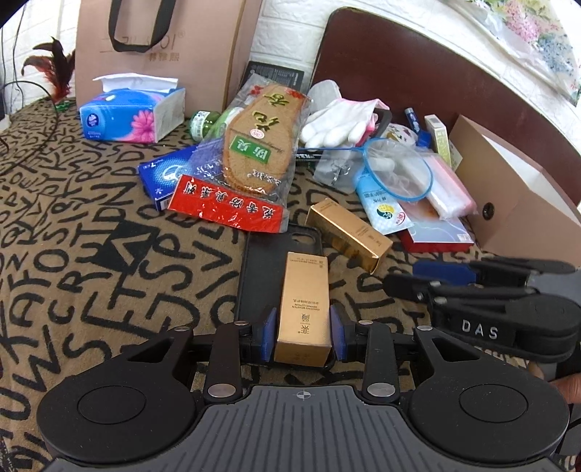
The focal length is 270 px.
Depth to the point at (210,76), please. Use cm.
32.9 cm
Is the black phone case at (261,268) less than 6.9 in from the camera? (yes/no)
no
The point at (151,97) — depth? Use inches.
10.9 in
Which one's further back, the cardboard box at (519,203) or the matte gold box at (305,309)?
the cardboard box
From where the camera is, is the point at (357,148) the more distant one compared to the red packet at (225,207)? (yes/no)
yes
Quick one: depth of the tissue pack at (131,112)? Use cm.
26.8 cm
